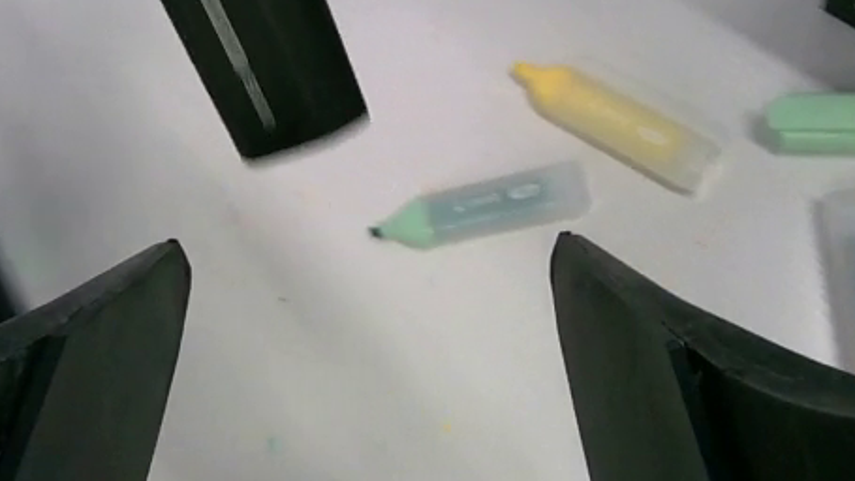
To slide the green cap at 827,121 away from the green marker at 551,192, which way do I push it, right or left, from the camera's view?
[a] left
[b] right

b

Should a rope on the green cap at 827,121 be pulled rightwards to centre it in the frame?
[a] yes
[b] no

b

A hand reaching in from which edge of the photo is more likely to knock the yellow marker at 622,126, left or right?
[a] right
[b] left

a

